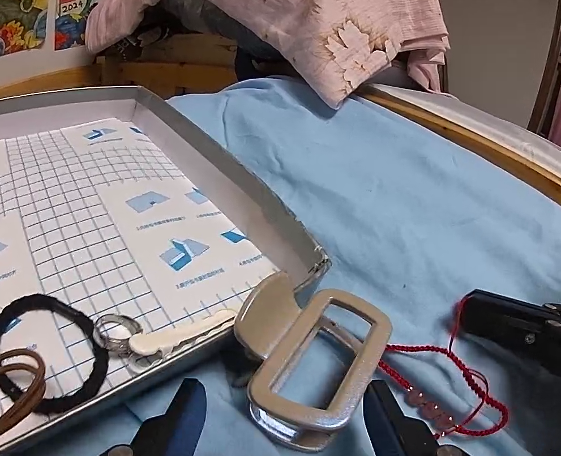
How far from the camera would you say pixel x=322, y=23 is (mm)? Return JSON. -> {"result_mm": 341}
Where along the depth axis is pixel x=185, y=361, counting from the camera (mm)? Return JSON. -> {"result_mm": 114}
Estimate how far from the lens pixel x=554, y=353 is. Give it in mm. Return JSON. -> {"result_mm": 103}
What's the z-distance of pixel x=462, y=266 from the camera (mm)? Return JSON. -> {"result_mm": 176}
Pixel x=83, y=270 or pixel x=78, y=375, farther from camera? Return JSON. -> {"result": "pixel x=83, y=270"}
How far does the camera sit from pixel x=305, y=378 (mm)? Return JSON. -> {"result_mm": 127}
